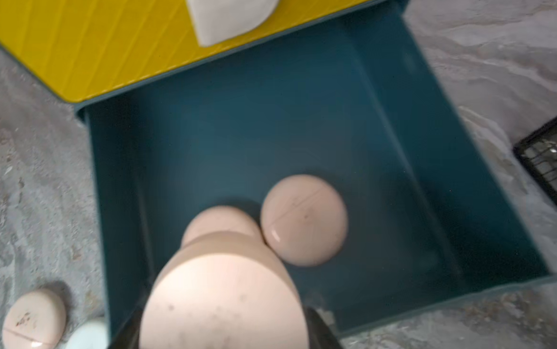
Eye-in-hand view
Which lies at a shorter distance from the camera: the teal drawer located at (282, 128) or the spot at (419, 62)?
The spot at (419, 62), it seems.
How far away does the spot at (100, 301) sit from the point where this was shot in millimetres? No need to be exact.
264 mm or so.
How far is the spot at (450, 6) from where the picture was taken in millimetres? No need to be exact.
It's about 356 mm away.
